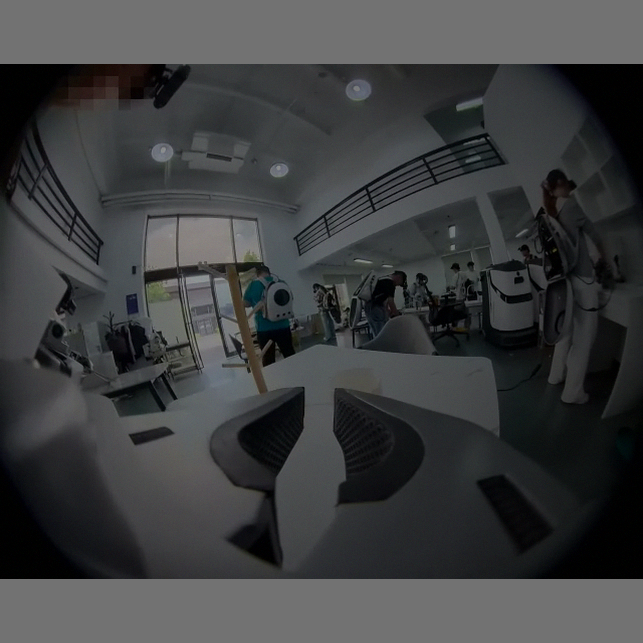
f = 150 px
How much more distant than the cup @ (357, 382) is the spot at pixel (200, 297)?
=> Approximately 10.4 ft.
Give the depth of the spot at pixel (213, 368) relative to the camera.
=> Approximately 10.2 ft.
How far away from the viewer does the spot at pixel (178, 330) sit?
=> Approximately 9.6 ft.
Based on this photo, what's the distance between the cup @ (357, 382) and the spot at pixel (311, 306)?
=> Approximately 16.2 ft.
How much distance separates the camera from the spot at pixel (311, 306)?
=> Approximately 16.8 ft.
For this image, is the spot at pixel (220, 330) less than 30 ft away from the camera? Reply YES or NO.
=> YES.
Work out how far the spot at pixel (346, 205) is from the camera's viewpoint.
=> Approximately 11.3 ft.
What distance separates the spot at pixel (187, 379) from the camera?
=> Approximately 8.4 ft.
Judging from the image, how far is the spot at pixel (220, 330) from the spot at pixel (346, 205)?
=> Approximately 15.6 ft.
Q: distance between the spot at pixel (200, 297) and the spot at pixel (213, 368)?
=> Approximately 6.1 ft.
